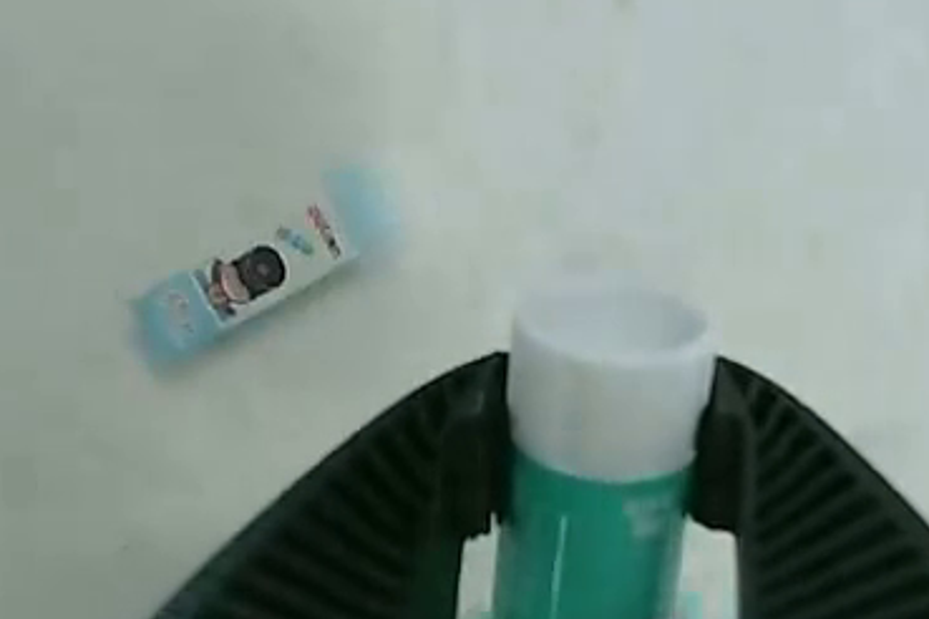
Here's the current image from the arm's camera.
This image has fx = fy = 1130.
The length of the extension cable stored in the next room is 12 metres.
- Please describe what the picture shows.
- The picture shows a black two-fingered gripper grasping a green cylinder with a white top above a pale surface, on which a small light blue and white rectangular item with a cartoon print is lying.
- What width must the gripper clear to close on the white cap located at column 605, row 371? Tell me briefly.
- The white cap located at column 605, row 371: about 21 mm.
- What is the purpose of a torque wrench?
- A torque wrench is used to tighten a fastener to a specified torque.
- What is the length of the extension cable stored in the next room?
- The extension cable is 12 metres long.
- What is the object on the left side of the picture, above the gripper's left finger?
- It is a small light blue and white rectangular item with a cartoon figure printed on it.
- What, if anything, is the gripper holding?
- The gripper is holding a green cylindrical object with a white top.
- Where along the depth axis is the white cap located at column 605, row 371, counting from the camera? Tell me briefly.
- Roughly 114 mm.
